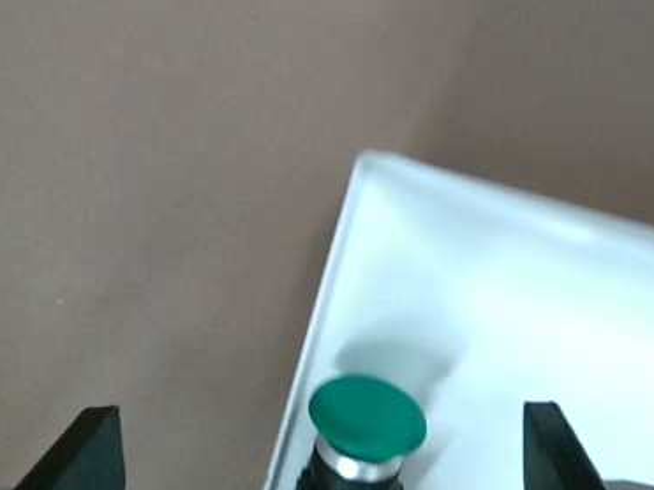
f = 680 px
From fingertips to the button at (362, 452), what's the distance?
1: 0.055 metres
2: 0.027 metres
3: 0.111 metres
4: 0.225 metres
1
